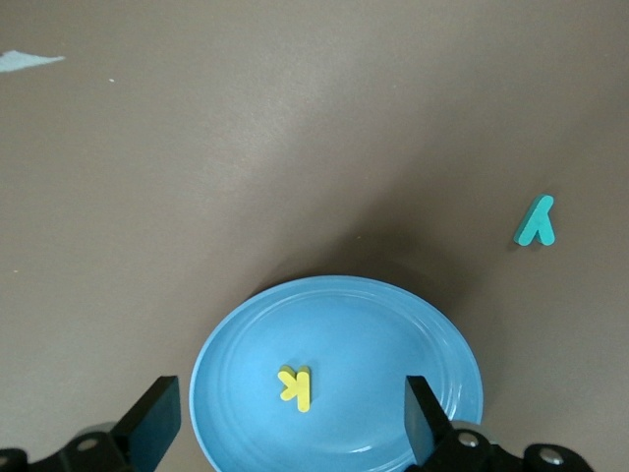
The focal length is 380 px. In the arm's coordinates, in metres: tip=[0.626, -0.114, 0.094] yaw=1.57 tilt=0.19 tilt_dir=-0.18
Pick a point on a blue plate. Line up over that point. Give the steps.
Blue plate: at (364, 333)
Going straight down, the gripper lands at: (306, 298)
Offset right in the picture ≈ 0.039 m
Offset up in the picture ≈ -0.029 m
Picture right, in the arm's axes = (cos(yaw), sin(yaw)) = (cos(1.57), sin(1.57)) = (0.001, 1.000)
Picture up, in the arm's axes = (-sin(yaw), cos(yaw)) = (-1.000, 0.001)
Move = offset right * picture right + offset up * picture up = 0.039 * (0.001, 1.000) + (-0.029) * (-1.000, 0.001) = (0.029, 0.039) m
New position = tip + move = (0.626, -0.114) + (0.029, 0.039) = (0.655, -0.075) m
Distance to move = sqrt(0.029^2 + 0.039^2) = 0.049 m
Lined up before moving (within 0.02 m)? 0.049 >= 0.02, so no
